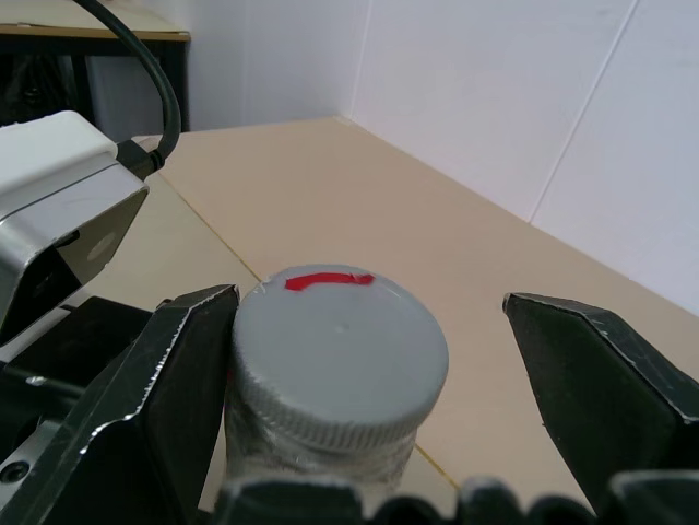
camera to the lid at pixel <338, 356> distance pls

The depth at the lid at pixel <338, 356> is 81 mm.

the depth at pixel <96, 323>?

Measured from the camera, pixel <96, 323> is 131 mm away.

I need to know: is pixel <180, 303> nearer the camera than pixel <628, 19> is? True or false?

true

Quick one: depth of pixel <672, 24>?

Pixel <672, 24> lies at roughly 469 mm from the camera.

Let me know the depth of pixel <360, 272>.

The distance from the camera to pixel <360, 272> is 102 mm.

How far is pixel <255, 436> from where the picture was taken?

Measured from the camera, pixel <255, 436> is 79 mm away.

Are the camera and pixel <378, 88> more than 1000 mm apart? True or false?

false

Not the pixel distance, the real one: how far is the lid at pixel <338, 356> from pixel <255, 436>?

Between the lid at pixel <338, 356> and pixel <255, 436>, the distance is 21 mm.

